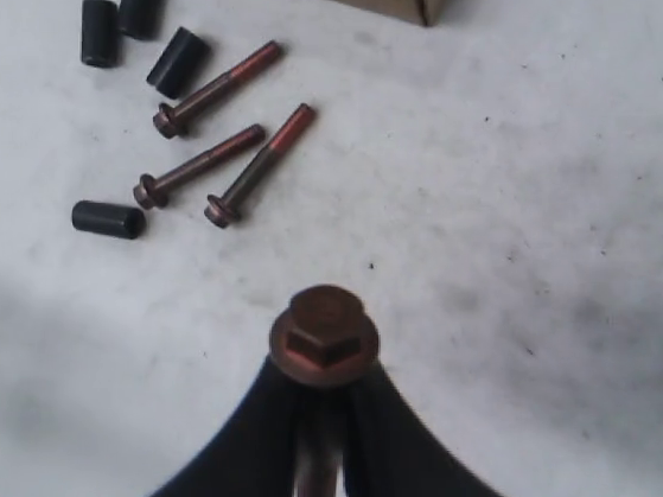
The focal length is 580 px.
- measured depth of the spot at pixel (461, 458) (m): 0.261
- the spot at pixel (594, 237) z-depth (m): 0.243
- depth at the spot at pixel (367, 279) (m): 0.274
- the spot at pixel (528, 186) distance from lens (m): 0.251
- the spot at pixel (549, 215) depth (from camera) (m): 0.249
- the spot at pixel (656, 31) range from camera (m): 0.235
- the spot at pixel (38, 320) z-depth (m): 0.334
